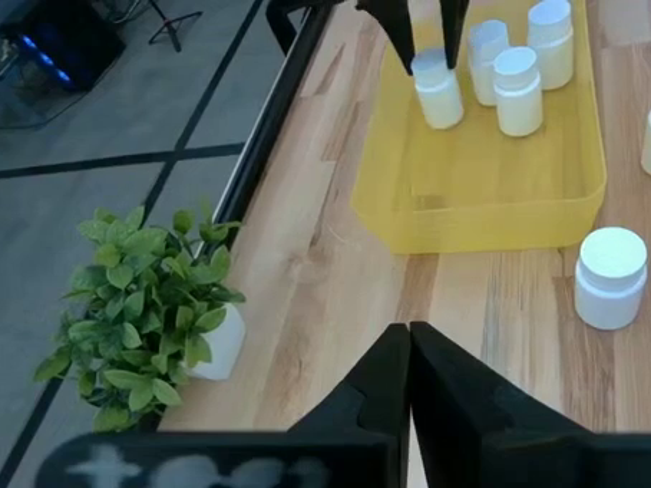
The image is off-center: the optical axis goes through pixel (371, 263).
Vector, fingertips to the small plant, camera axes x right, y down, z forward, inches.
(-6.4, 0.1, 8.4)
